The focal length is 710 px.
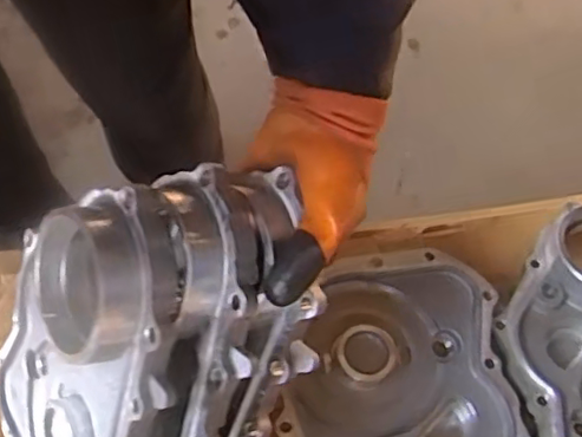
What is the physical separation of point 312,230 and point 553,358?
0.945 feet

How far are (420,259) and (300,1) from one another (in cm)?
29.8

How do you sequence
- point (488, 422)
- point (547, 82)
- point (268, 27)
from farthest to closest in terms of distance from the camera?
point (547, 82) → point (488, 422) → point (268, 27)

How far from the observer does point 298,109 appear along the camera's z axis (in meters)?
0.42

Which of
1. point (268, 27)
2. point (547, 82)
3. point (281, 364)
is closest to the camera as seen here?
point (268, 27)

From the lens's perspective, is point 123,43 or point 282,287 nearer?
point 282,287

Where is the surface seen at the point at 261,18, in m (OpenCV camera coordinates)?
(-0.017, -0.108, 0.394)

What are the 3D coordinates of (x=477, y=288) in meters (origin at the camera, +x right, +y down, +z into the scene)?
(0.153, 0.059, 0.600)

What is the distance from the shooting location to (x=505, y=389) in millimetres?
564

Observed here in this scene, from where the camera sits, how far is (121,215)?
15.70 inches

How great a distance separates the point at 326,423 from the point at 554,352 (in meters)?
0.20

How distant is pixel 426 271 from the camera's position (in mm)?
608

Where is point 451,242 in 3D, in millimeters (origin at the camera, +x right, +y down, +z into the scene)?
(144, 23, 657)

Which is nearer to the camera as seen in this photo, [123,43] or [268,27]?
[268,27]

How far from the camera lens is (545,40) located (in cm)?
134.7

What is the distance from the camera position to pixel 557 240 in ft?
2.05

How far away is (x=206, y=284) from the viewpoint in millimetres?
407

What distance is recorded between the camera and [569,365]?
586mm

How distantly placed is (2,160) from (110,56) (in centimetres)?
12.0

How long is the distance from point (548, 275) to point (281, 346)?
0.936 feet

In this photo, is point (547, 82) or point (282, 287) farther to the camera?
point (547, 82)

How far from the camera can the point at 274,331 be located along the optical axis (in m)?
0.44

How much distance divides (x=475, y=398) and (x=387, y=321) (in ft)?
0.30
